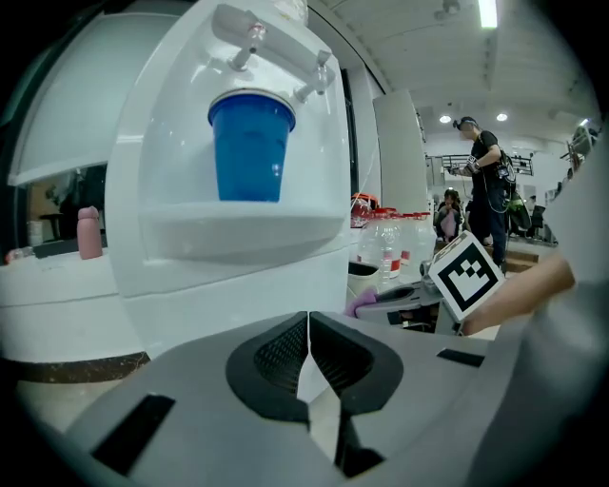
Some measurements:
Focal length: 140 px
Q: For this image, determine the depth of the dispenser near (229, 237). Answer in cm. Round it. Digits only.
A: 9
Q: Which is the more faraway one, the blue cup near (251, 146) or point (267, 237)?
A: point (267, 237)
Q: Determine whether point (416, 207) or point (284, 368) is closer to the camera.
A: point (284, 368)
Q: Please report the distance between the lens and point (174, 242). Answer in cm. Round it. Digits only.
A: 7
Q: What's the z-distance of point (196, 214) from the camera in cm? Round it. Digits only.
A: 7
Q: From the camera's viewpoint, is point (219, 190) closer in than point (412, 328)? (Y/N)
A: Y
